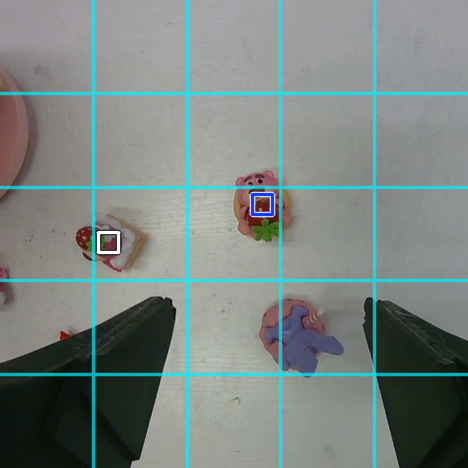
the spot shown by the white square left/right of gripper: left
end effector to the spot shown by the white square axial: 128 mm
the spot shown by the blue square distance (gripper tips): 184 mm
